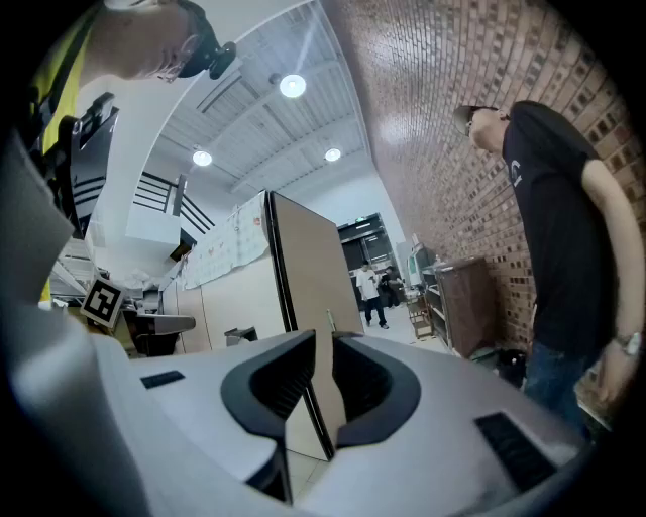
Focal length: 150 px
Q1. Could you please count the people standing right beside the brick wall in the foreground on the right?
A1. There is one person standing there.

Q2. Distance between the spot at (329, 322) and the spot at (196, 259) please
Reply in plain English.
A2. It's about 4.1 ft.

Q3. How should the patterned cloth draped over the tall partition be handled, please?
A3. Grip an edge and lift gently.

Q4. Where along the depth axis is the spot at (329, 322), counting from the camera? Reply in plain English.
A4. That's 3.1 ft.

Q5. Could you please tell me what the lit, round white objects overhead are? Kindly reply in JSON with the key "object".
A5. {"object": "ceiling lights"}

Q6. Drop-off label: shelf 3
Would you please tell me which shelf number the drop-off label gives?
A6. Shelf 3

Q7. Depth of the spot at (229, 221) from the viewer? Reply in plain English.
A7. Looks like 3.1 ft.

